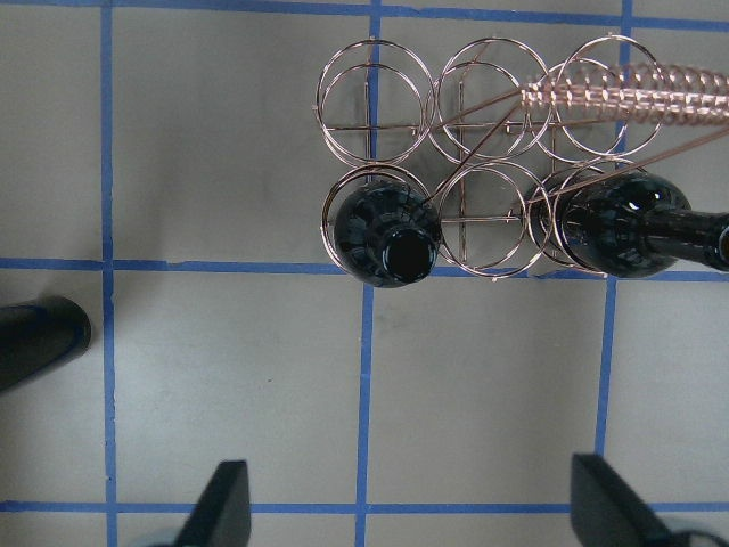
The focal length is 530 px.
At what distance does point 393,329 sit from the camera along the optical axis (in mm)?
507

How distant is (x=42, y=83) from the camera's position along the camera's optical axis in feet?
1.553

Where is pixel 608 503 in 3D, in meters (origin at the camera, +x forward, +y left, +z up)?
(0.122, -0.055, -0.054)

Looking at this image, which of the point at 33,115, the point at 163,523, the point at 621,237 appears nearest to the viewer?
the point at 621,237

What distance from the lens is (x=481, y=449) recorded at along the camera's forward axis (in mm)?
522

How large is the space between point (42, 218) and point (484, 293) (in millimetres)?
419

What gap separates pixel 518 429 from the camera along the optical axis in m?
0.522

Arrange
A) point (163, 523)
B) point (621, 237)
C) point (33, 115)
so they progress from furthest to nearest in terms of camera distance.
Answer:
point (163, 523)
point (33, 115)
point (621, 237)

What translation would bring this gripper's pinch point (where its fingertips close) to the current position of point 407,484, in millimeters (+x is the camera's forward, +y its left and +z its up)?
(362, -25, -153)

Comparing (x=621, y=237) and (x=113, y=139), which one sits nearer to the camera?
(x=621, y=237)

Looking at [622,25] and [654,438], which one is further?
[654,438]

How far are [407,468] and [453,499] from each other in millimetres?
57

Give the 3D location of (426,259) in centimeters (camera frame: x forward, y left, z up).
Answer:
(24.7, -2.6, 0.5)

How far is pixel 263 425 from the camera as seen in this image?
511 mm

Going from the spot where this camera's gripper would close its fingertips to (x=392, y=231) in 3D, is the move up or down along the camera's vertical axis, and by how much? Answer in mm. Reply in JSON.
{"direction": "up", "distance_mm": 78}

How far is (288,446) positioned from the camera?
514mm

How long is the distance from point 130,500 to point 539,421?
16.09 inches

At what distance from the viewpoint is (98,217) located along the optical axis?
487mm

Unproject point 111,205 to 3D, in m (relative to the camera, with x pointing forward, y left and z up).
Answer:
(0.486, 0.241, 0.060)

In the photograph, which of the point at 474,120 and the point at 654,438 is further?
the point at 654,438

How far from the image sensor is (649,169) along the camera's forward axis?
0.505m

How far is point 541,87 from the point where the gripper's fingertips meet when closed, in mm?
136

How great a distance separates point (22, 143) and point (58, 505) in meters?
0.347

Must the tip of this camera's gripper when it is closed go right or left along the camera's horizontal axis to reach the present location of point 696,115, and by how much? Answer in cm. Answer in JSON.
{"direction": "right", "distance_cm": 10.6}

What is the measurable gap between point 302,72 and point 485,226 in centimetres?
22.2

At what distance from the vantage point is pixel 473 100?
0.492 metres

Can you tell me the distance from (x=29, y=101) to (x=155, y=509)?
402mm
